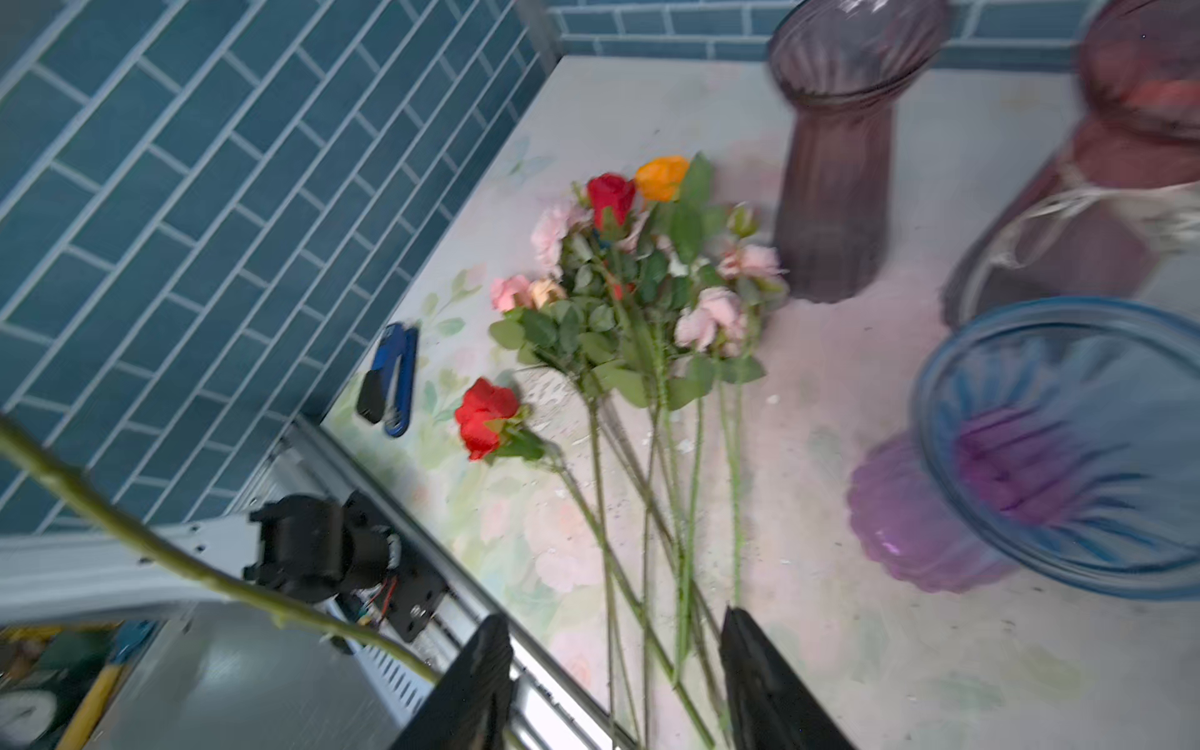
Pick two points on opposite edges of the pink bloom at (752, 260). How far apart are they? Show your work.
Real size ≈ 5.3 cm
Edge pixels: (720, 261), (778, 260)
Size in the image = √((778 - 720)² + (261 - 260)²) = 58 px
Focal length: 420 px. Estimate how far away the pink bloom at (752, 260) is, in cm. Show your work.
Depth = focal length · real size / size in the image = 420 · 5.3 / 58 = 38.4 cm
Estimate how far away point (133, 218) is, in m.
0.46
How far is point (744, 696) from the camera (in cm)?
7.8
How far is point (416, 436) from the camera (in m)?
0.56
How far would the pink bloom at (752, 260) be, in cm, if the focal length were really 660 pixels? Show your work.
Depth = focal length · real size / size in the image = 660 · 5.3 / 58 = 60.3 cm
